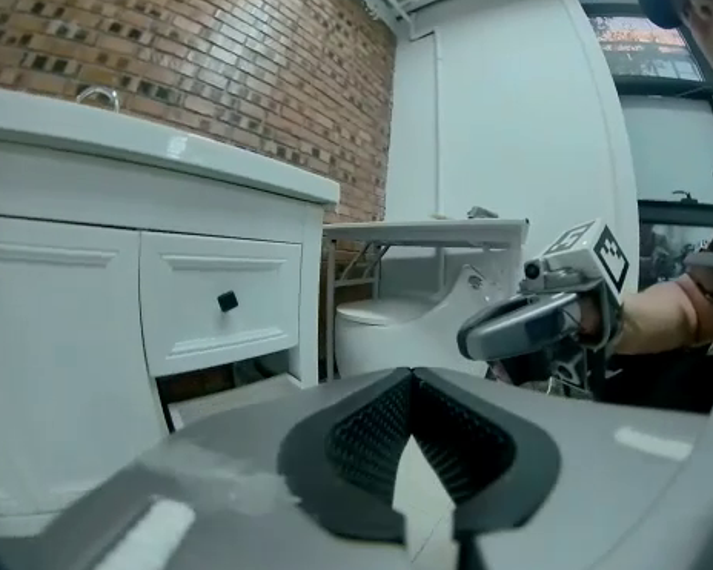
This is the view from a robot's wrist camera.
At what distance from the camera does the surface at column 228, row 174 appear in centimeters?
33.9 cm or so.
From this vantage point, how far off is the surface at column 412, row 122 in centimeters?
The camera is 129.3 cm from the surface at column 412, row 122.
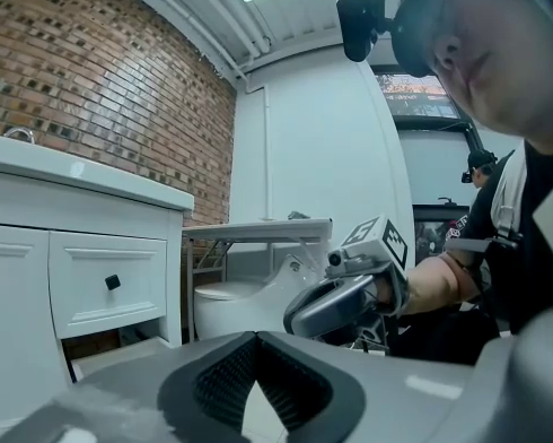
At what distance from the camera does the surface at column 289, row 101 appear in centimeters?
154.4 cm or so.
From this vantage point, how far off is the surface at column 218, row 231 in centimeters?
The camera is 69.9 cm from the surface at column 218, row 231.
